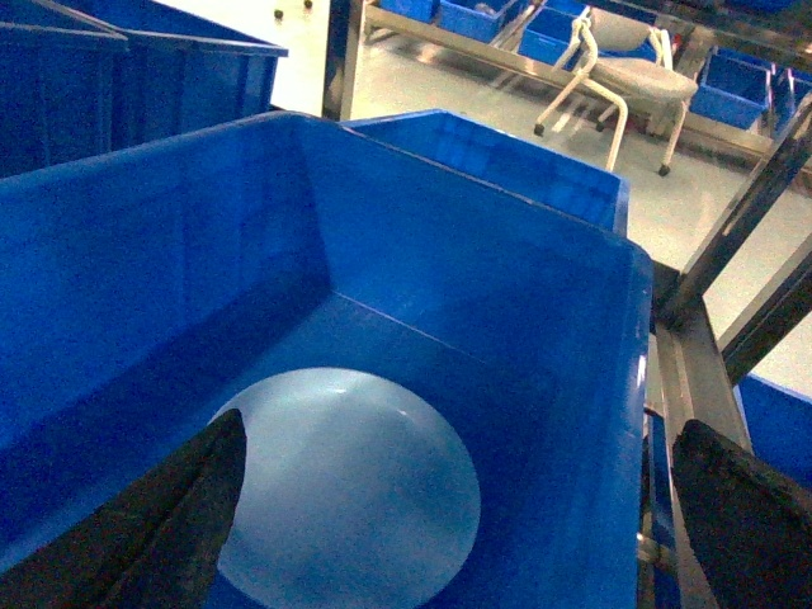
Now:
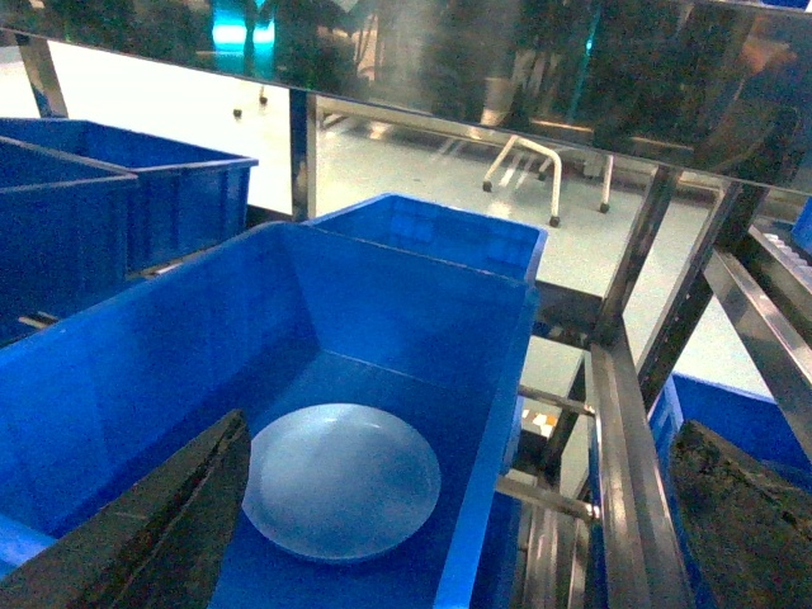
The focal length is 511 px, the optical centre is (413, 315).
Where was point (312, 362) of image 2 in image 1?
[322, 307]
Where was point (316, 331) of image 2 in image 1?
[332, 268]
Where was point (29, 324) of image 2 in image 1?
out of view
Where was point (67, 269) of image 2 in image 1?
[24, 146]
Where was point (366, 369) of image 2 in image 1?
[390, 327]
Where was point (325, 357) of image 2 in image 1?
[337, 303]
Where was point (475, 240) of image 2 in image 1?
[536, 181]
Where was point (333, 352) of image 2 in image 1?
[348, 298]
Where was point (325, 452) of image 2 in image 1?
[323, 438]
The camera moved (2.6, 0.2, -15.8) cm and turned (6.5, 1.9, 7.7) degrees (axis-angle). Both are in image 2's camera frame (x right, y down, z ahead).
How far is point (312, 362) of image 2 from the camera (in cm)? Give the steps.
In image 1: (322, 307)
Lens distortion: small
Without the rotation = (322, 307) rotated by (-6.5, -1.9, -7.7) degrees = (308, 379)
Shift in y = 379 - 362 = 17 px
Pixels from centre = 379 - 315 = 64 px
Depth = (focal length · move down - pixels from centre · move ahead) / shift = (511 · 0.2 - 64 · (-15.8)) / 17 = (102.2 - (-1011.2)) / 17 = 1113.4 / 17 = 65.5 cm
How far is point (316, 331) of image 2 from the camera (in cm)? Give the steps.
In image 1: (332, 268)
Lens distortion: small
Without the rotation = (332, 268) rotated by (-6.5, -1.9, -7.7) degrees = (313, 338)
Shift in y = 338 - 331 = 7 px, too small to triangulate
Estimated depth ≈ 67.4 cm
